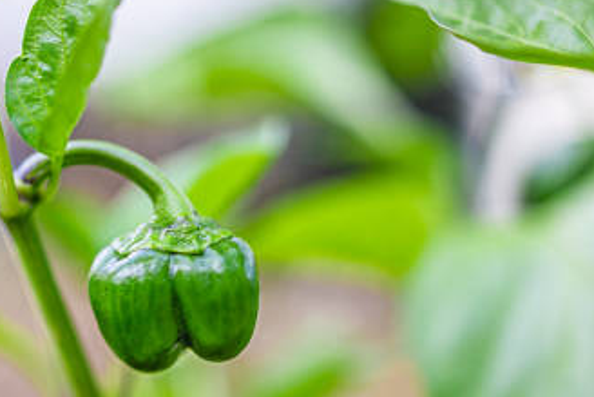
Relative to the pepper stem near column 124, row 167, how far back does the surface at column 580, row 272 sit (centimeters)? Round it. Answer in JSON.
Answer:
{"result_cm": 9}
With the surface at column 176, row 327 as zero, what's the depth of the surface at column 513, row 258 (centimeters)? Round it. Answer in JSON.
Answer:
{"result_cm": 11}
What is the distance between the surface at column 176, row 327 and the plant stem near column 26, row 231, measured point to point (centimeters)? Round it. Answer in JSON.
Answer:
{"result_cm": 3}
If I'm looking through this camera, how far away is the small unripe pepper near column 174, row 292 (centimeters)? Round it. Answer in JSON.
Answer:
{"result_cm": 22}
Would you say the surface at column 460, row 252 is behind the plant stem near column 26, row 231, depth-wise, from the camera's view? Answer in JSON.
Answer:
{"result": true}
